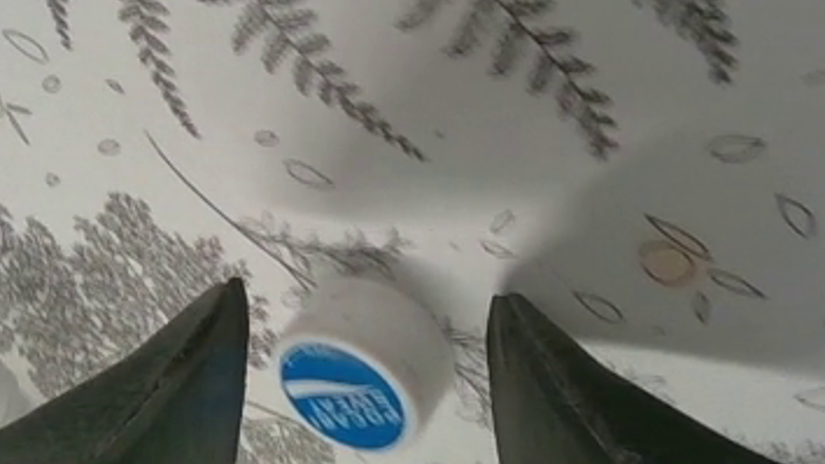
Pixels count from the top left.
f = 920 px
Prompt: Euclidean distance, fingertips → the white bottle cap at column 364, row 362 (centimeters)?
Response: 1.0 cm

